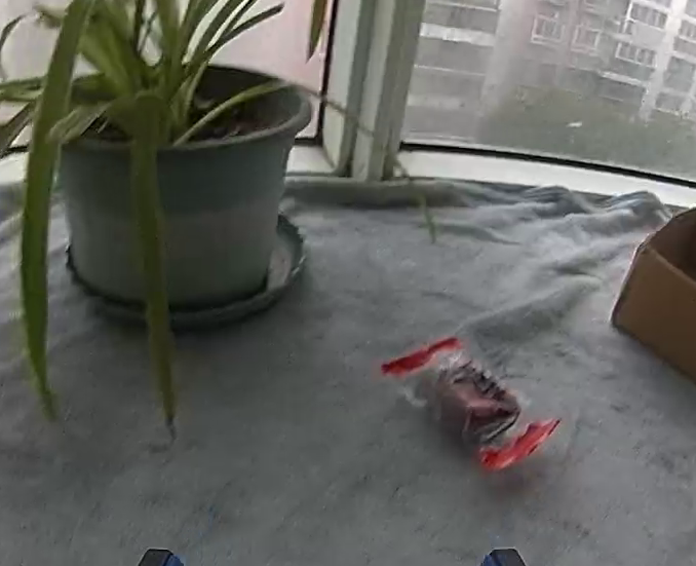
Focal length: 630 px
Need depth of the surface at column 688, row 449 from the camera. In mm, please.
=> around 319 mm
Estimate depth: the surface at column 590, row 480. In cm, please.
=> around 29.1 cm
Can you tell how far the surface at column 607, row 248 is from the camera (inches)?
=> around 19.6 in
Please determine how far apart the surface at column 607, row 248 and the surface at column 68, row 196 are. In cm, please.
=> around 40.8 cm
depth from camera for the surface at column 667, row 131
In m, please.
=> around 0.593 m
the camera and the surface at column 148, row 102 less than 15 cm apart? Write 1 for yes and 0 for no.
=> 0
